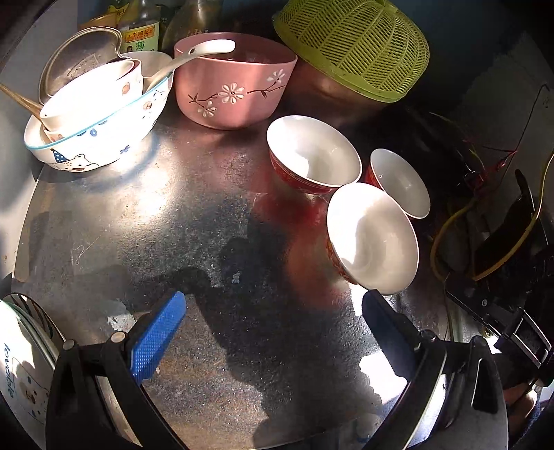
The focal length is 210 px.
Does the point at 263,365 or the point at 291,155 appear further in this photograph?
the point at 291,155

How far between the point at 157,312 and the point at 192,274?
0.09 m

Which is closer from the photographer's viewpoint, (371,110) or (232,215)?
(232,215)

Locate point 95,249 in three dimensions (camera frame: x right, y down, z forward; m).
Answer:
(-0.176, 0.019, 0.151)

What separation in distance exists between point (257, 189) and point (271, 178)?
0.082ft

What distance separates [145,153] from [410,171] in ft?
1.18

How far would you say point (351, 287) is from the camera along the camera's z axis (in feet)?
0.68

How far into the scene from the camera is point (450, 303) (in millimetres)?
236

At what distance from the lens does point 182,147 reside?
0.745 ft

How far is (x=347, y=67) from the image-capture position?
192 millimetres

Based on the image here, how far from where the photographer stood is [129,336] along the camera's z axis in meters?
0.06

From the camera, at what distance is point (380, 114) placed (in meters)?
0.28

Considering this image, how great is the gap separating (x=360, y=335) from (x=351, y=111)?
0.30 m

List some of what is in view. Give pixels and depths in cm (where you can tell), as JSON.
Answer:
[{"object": "metal counter", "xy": [207, 214], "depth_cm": 20.0}, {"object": "green food cover", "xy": [356, 44]}]

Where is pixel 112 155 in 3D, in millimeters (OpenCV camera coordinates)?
(-165, -75, 157)

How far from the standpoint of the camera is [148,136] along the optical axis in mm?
221

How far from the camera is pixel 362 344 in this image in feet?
0.60

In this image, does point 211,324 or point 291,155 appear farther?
point 291,155
